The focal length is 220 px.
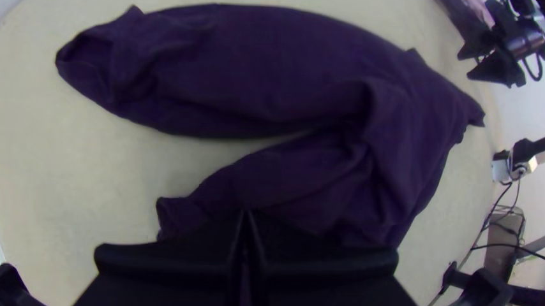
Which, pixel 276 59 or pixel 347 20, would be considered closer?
pixel 276 59

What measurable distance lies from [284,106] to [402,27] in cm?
30.7

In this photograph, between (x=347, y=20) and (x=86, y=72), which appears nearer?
(x=86, y=72)

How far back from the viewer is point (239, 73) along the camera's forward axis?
14.8 centimetres

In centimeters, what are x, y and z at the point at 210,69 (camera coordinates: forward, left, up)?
(14.5, 4.3, 6.0)

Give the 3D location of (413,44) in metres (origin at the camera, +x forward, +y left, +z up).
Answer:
(0.279, -0.241, 0.179)

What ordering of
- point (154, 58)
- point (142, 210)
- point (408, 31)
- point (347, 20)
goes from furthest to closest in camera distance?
point (408, 31)
point (347, 20)
point (142, 210)
point (154, 58)

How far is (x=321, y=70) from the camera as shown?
0.159 metres

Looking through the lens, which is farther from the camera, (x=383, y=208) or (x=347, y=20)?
(x=347, y=20)

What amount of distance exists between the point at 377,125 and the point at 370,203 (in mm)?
63

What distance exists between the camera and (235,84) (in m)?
0.148

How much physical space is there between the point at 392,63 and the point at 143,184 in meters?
0.261

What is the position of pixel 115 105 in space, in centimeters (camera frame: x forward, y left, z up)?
(14.5, 12.7, 4.1)

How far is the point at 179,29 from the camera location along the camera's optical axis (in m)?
0.138

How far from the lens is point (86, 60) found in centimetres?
13.4

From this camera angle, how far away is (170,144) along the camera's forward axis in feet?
0.544

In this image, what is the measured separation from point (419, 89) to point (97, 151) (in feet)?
1.064

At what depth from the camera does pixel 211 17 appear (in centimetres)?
15.2

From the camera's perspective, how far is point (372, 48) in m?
0.186

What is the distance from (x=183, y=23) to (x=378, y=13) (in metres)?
0.291

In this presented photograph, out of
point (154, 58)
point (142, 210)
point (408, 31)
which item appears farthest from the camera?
point (408, 31)

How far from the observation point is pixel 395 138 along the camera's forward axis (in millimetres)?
166

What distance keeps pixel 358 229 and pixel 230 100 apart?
0.146 metres
